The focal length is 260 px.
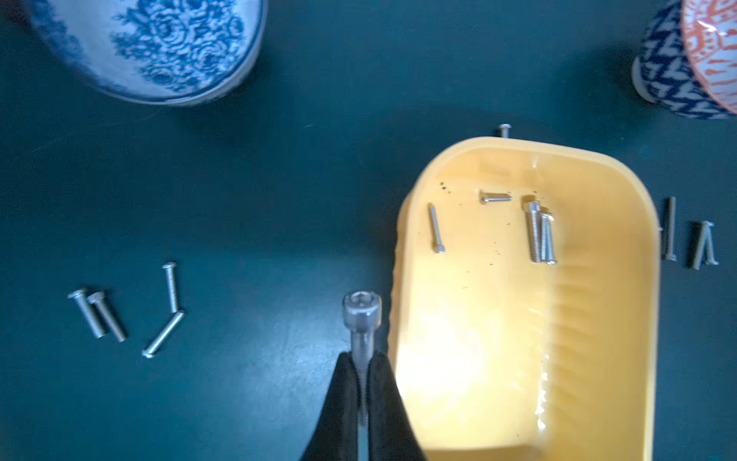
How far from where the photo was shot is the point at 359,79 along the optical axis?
0.204m

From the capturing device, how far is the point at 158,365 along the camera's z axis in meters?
0.180

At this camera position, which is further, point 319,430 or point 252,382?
point 252,382

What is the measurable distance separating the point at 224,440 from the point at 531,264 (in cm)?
26.8

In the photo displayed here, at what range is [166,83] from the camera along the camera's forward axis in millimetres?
167

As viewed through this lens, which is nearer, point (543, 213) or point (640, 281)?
point (640, 281)

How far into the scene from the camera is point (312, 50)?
0.655 ft

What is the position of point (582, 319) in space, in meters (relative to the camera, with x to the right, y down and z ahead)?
(0.171, 0.071, 0.202)

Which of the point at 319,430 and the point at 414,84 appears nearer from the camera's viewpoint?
the point at 319,430

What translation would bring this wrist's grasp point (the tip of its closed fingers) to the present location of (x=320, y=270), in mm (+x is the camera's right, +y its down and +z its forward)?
(-34, -17, 101)

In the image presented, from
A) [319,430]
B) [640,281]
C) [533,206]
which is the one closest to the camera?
[319,430]

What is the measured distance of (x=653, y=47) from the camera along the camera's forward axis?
19.7 centimetres

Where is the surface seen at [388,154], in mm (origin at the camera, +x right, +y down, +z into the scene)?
(19, -52, 205)

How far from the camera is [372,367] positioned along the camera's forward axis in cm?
8.3

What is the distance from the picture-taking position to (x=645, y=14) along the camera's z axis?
24.0cm

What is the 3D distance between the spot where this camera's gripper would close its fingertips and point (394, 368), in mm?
64

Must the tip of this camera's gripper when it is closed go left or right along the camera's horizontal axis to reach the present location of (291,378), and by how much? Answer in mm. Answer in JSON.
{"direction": "left", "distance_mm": 55}

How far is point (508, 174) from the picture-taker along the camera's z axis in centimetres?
20.2

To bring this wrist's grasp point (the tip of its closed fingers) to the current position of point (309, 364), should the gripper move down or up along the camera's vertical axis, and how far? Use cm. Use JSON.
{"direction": "down", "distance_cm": 4.9}

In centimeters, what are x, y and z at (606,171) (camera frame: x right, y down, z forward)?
(15.7, -3.2, 16.8)

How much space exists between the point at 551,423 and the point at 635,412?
62mm

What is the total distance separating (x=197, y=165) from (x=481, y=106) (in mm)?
227

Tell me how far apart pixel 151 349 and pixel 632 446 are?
1.079 ft

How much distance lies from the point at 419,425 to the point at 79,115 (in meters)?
0.324

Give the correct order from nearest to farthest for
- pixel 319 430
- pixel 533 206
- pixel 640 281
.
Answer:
1. pixel 319 430
2. pixel 640 281
3. pixel 533 206

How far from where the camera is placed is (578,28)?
23.0cm

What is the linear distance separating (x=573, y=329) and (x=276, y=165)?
26.4 centimetres
